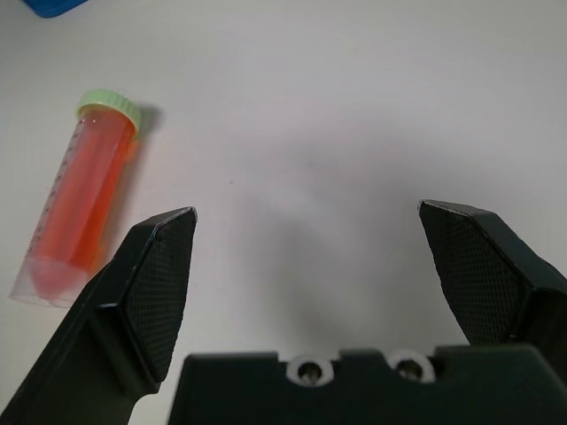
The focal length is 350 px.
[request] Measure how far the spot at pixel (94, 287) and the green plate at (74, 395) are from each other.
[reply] No green plate in view, so I can't say.
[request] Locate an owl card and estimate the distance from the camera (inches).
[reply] I can't tell, because I don't see any owl card.
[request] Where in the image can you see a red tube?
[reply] (80, 203)
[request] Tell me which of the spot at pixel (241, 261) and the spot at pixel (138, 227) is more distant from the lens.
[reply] Farther: the spot at pixel (241, 261)
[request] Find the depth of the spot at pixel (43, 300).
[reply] Roughly 6.1 inches.
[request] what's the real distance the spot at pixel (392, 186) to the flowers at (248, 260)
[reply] I can't find the flowers in this picture.
